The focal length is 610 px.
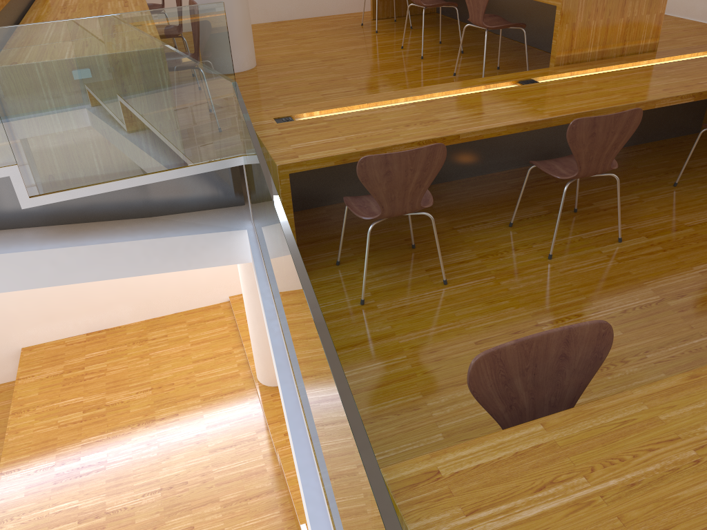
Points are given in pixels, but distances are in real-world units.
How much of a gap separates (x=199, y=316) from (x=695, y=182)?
5.90m

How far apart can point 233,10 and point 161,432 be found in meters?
4.06

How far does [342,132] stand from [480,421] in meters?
1.49

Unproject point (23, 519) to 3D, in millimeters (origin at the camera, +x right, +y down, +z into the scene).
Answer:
(-2896, 2235, 5378)

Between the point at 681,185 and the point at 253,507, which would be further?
the point at 253,507

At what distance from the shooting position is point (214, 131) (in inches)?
125

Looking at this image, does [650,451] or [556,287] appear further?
[556,287]

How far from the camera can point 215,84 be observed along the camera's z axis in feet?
10.1

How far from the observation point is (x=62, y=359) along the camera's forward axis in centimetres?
721

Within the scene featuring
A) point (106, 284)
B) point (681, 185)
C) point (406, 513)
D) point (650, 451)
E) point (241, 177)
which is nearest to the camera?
point (406, 513)

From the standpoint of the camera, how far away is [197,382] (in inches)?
266

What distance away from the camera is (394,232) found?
3.28m

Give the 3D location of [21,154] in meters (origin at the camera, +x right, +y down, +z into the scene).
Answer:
(-1.56, -0.52, 2.87)

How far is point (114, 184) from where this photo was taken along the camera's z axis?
311 centimetres

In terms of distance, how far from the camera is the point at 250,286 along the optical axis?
589cm

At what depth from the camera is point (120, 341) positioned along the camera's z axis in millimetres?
7447

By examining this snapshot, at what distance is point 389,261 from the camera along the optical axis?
3032 millimetres

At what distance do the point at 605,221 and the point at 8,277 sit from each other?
3.10 m

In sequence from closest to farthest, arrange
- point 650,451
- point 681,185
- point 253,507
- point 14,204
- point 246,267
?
point 650,451 → point 14,204 → point 681,185 → point 253,507 → point 246,267

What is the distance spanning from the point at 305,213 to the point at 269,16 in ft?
12.6

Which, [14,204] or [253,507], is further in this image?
[253,507]

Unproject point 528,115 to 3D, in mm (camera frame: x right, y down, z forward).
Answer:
(847, -723, 2962)

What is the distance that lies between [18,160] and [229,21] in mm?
2282
